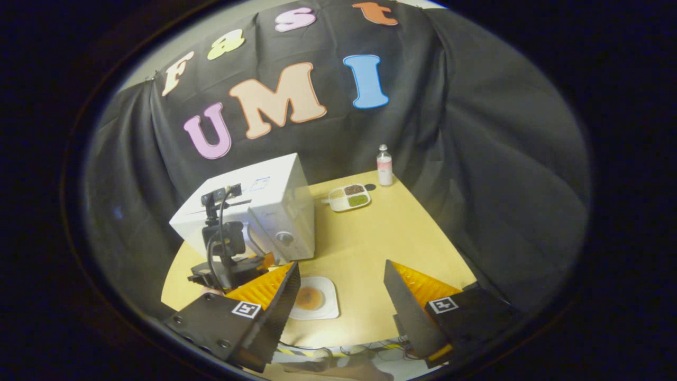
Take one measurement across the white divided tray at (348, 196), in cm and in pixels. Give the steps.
Real size ≈ 16.9 cm
Edge pixels: (328, 202), (368, 193)
Apparent size = √((368 − 328)² + (202 − 193)²) = 41 px
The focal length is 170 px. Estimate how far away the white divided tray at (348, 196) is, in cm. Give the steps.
Depth = focal length × real size ÷ apparent size = 170 × 16.9 ÷ 41 = 70.1 cm
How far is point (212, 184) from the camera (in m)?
0.498
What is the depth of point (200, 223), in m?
0.331
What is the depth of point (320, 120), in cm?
65.1
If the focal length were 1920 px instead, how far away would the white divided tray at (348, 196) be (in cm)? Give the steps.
Depth = focal length × real size ÷ apparent size = 1920 × 16.9 ÷ 41 = 791.4 cm
